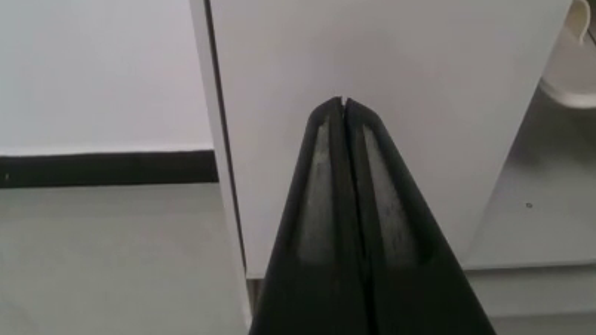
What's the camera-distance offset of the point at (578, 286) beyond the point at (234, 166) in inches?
The range offset of the point at (578, 286) beyond the point at (234, 166) is 12.2 inches.

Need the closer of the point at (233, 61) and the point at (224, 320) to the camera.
Measured from the camera, the closer of the point at (233, 61) and the point at (224, 320) is the point at (233, 61).

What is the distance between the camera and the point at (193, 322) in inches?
The point at (193, 322) has a depth from the camera of 29.7 inches.

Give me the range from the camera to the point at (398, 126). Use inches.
The distance between the camera and the point at (398, 126) comes out to 17.4 inches.

